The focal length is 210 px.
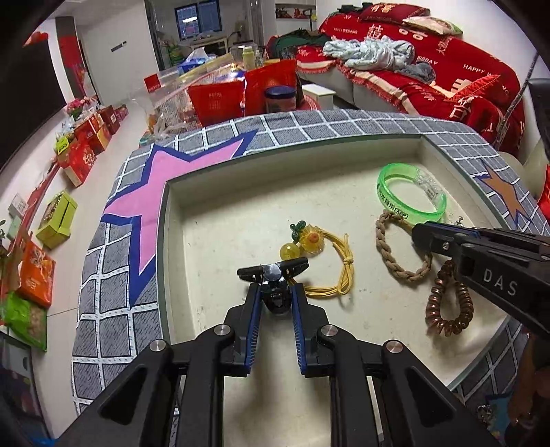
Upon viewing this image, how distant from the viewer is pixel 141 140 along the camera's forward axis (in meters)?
0.656

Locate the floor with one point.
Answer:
(86, 220)

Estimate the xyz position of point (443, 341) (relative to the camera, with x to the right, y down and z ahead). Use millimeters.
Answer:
(118, 75, 102)

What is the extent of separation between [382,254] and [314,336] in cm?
9.3

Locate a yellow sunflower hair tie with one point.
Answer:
(320,248)

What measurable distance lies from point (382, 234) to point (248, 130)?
0.717 ft

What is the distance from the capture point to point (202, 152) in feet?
0.799

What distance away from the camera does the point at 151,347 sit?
0.062 meters

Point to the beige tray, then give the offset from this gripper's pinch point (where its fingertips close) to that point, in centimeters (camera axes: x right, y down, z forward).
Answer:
(161,241), offset (-7.8, -3.1, -0.3)

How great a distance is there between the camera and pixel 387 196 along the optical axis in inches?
6.44

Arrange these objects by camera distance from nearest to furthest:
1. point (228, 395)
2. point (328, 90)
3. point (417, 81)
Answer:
1. point (228, 395)
2. point (417, 81)
3. point (328, 90)

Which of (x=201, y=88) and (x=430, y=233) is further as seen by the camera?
(x=201, y=88)

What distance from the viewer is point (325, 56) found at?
1.244m

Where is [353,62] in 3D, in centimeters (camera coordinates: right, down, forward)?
(50.2, -114.0, 97.9)

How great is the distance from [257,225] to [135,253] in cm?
11.5

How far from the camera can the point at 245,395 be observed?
0.099 meters

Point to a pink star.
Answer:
(191, 169)

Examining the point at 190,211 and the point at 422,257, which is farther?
the point at 190,211

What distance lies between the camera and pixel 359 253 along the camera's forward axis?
0.147 metres

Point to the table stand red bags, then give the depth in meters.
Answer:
[240,92], 0.462 meters

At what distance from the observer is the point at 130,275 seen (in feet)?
0.484

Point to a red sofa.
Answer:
[447,61]

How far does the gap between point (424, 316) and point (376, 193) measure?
0.387 feet
